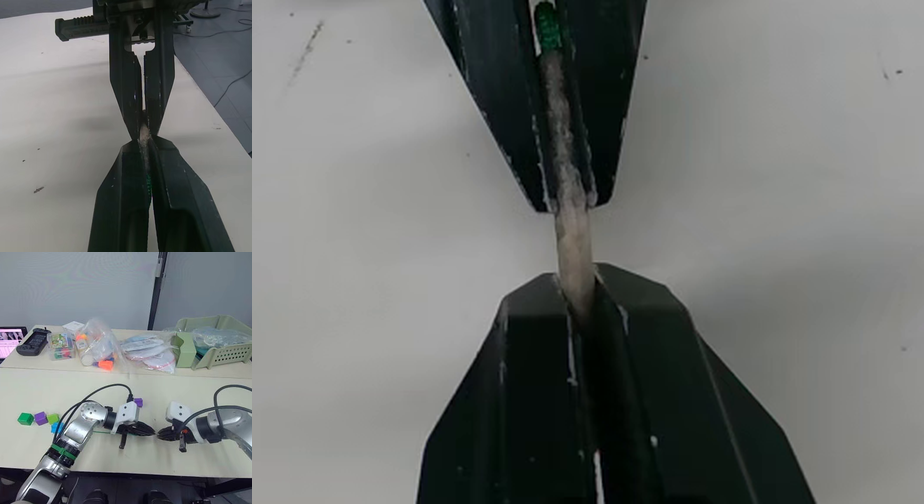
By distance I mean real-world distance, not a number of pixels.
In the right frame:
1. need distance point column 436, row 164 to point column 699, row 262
6.0 cm
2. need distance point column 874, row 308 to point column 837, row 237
1.6 cm
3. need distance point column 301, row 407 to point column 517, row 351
8.8 cm
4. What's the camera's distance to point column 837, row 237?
14.4 cm
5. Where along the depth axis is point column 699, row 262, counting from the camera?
14.0 cm
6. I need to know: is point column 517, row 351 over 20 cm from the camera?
no
